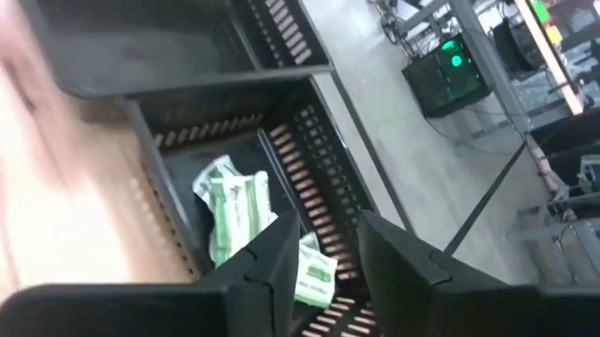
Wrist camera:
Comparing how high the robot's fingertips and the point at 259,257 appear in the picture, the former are higher.
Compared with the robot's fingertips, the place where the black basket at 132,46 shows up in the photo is higher.
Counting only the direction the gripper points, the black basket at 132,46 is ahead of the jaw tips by 97 mm.
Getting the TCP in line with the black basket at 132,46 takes 110 mm to the left and 61 mm up.
